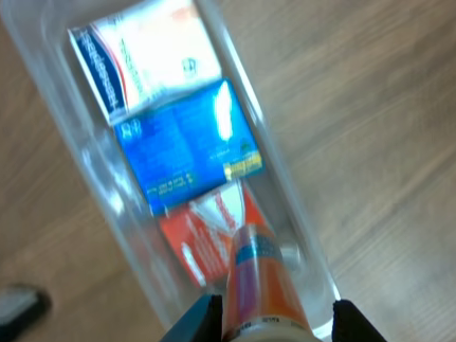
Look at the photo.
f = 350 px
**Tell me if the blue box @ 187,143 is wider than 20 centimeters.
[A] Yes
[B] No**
B

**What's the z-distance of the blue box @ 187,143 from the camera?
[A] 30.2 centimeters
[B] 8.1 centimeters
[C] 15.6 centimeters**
A

